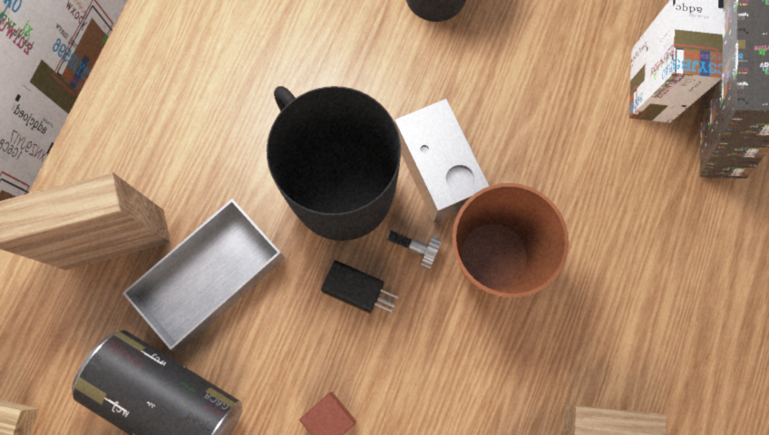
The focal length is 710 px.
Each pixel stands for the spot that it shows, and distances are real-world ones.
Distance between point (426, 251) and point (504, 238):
0.077 m
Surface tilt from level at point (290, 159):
88 degrees
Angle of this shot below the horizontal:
78 degrees
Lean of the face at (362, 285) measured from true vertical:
90 degrees
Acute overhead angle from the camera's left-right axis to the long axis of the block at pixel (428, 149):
66 degrees
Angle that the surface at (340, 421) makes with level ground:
0 degrees
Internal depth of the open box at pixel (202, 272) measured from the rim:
0.030 m
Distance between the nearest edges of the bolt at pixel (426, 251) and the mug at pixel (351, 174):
0.011 m
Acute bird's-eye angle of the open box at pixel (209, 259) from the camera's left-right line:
43 degrees
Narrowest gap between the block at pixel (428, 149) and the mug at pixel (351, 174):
0.015 m
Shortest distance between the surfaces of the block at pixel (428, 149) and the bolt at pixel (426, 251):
0.015 m
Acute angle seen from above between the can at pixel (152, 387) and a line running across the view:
30 degrees
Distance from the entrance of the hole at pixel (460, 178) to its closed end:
0.007 m
